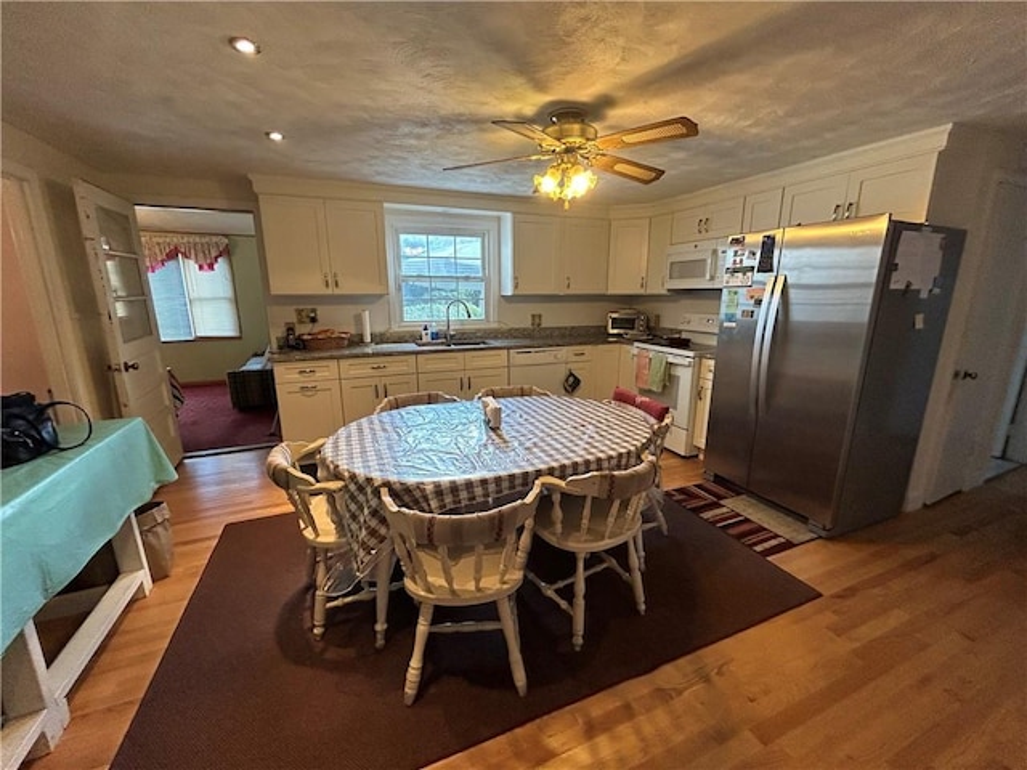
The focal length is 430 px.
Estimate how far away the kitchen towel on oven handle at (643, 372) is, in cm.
407.0
